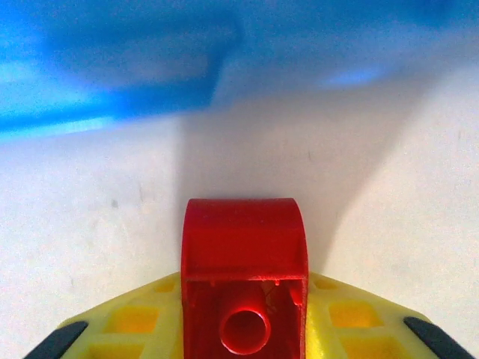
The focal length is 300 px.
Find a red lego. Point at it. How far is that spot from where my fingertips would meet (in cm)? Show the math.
Where the fingertips would meet: at (244, 288), depth ≈ 9.4 cm
Red lego: at (245, 253), depth ≈ 7.3 cm
Ahead = object depth - fingertip depth = 7.3 - 9.4 = -2.1 cm
Right of the fingertips ≈ 0.0 cm
Down from the fingertips ≈ -1.6 cm
Total distance = √(ahead² + right² + down²) = √((-2.1)² + 0.0² + (-1.6)²) = 2.6 cm
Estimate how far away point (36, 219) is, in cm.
9.0
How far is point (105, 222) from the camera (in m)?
0.091
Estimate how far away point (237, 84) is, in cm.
9.1
